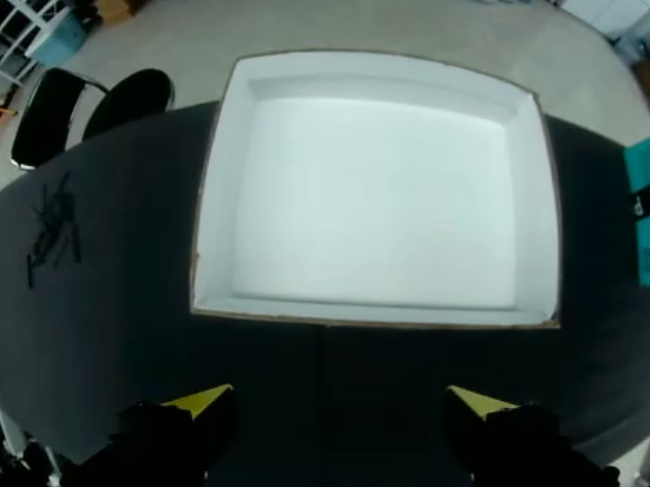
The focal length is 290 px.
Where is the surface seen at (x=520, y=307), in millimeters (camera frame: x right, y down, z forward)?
(248, 75, 304)

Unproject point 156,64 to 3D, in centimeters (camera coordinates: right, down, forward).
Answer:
(-56.9, -62.7, 73.1)

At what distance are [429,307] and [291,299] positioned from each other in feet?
0.552

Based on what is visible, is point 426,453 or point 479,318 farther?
point 426,453

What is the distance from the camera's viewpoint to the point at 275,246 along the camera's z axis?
1.158 ft

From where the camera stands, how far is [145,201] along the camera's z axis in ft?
1.240

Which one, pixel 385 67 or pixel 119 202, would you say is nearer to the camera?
pixel 385 67

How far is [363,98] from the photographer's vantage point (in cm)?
37.0

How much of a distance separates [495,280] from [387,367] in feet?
0.591

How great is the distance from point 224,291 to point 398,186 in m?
0.246

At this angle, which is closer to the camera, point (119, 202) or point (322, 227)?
point (322, 227)

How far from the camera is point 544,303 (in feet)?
0.836

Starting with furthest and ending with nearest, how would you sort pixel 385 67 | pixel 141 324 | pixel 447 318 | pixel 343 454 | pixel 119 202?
pixel 119 202 → pixel 141 324 → pixel 343 454 → pixel 385 67 → pixel 447 318

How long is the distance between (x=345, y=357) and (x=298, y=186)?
219 millimetres

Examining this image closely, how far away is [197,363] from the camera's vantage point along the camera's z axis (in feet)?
1.117

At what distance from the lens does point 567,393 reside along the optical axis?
0.972ft

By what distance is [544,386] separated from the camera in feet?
0.995

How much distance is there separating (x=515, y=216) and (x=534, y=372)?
8.97 inches

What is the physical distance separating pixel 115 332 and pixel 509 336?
22.79 inches

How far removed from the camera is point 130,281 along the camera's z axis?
363 mm

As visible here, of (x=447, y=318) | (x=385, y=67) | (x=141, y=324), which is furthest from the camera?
(x=141, y=324)

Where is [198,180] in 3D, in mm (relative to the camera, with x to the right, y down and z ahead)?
(-175, -91, 374)

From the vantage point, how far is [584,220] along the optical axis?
1.096 ft
